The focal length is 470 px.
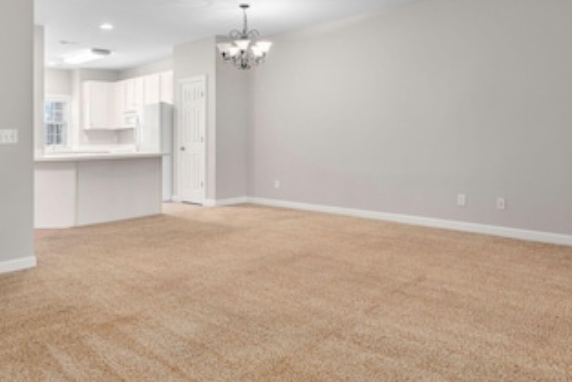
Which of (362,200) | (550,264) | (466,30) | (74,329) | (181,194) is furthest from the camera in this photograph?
(181,194)

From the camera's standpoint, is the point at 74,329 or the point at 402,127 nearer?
the point at 74,329

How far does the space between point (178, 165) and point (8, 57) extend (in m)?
4.67

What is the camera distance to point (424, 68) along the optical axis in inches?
229

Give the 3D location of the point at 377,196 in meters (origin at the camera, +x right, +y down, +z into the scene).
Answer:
(1.21, 0.04, 6.49)

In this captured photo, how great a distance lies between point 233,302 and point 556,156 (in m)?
3.72

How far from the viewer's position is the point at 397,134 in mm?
6180

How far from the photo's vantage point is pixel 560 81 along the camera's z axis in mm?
4852

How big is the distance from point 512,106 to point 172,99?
598cm

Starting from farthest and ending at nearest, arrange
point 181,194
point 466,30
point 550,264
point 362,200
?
1. point 181,194
2. point 362,200
3. point 466,30
4. point 550,264

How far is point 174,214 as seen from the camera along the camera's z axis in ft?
22.6

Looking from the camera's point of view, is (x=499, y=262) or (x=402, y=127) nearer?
(x=499, y=262)

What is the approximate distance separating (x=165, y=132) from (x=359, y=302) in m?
5.89

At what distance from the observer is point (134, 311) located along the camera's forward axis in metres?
3.08

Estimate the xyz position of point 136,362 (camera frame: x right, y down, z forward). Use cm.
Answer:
(-75, 84, 240)

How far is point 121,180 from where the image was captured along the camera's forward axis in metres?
6.37

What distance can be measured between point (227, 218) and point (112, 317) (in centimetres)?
362

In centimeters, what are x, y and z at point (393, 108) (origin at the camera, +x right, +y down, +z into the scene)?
(139, -110, 617)

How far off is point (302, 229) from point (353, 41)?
2747mm

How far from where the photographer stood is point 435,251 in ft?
15.5

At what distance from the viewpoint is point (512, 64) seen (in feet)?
16.9

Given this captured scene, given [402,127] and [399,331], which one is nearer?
[399,331]

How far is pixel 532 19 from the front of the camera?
4.93 meters
